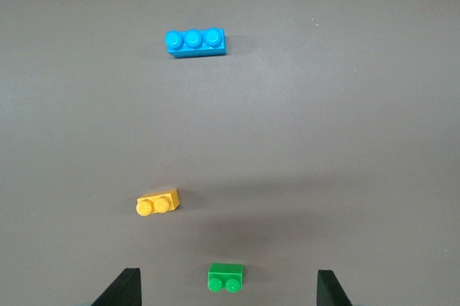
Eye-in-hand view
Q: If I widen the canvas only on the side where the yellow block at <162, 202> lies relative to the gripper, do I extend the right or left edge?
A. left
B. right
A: A.
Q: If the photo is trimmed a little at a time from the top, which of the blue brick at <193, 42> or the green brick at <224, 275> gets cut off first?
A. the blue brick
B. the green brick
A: A.
